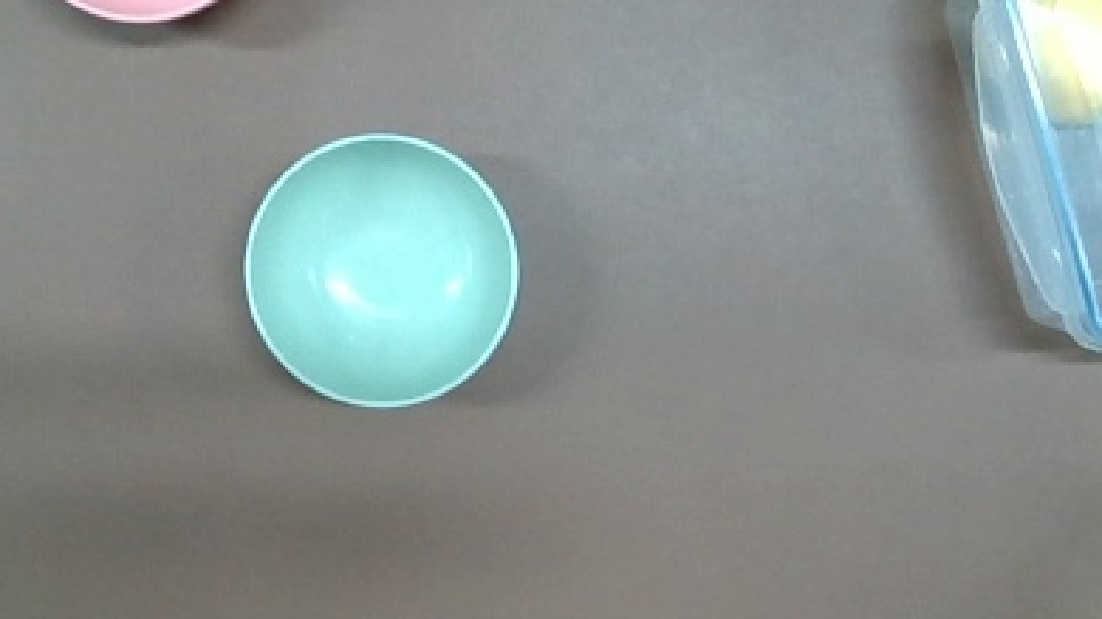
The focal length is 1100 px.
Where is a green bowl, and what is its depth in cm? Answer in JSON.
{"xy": [380, 258], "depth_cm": 57.0}
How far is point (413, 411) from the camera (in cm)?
59.9
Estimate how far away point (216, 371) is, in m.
0.597
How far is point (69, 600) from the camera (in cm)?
61.1
